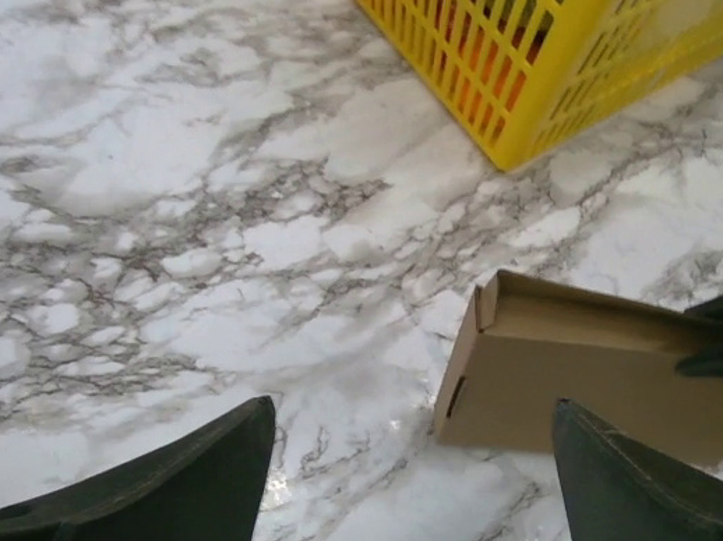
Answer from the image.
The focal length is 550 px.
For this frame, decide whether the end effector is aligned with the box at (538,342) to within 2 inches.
no

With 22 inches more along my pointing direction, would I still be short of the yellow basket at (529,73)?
no

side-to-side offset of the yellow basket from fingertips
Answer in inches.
2.7 inches right

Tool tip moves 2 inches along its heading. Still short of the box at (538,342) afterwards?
yes

